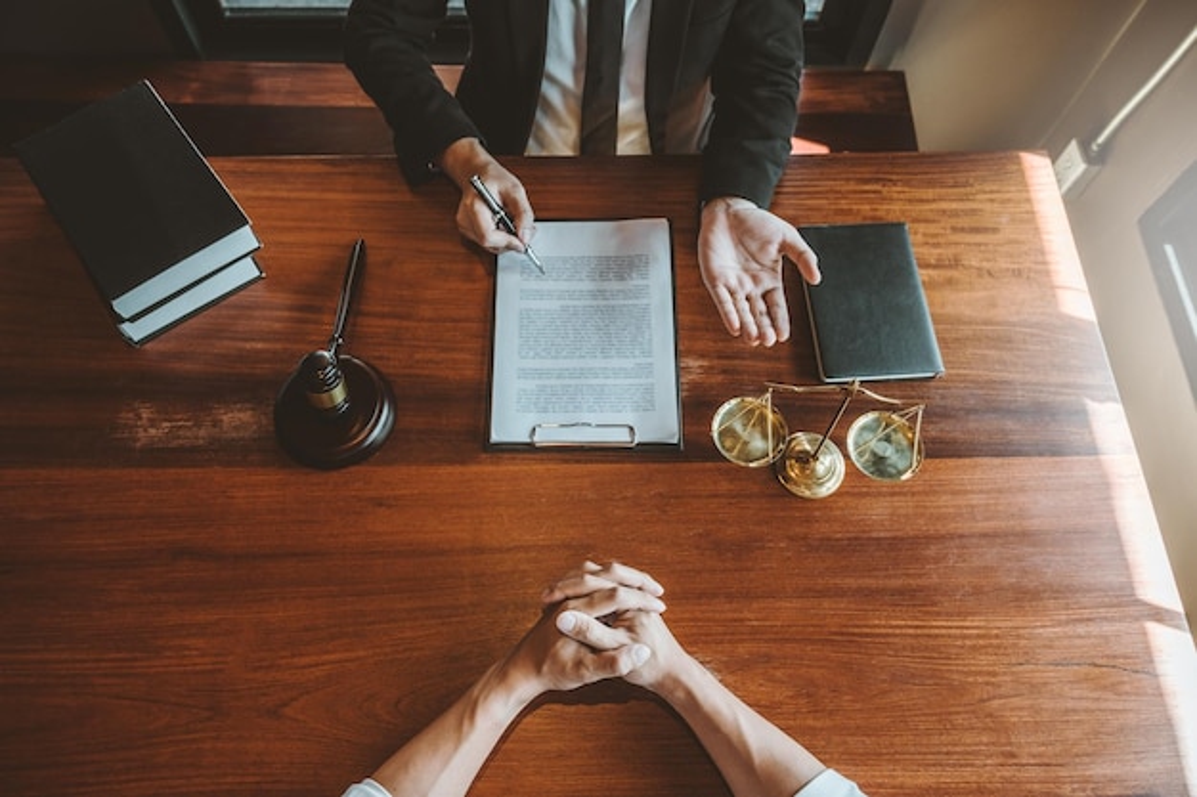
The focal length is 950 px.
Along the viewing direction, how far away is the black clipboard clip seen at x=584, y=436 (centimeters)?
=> 102.0 cm.
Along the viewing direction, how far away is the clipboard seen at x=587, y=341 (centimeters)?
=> 107.4 cm.
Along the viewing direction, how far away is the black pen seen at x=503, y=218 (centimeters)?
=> 109.6 cm.
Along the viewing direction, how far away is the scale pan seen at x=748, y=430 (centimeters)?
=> 102.7 cm.
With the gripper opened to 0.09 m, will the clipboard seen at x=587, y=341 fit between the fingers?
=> No.
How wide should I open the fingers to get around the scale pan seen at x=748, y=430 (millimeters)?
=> 79 mm.
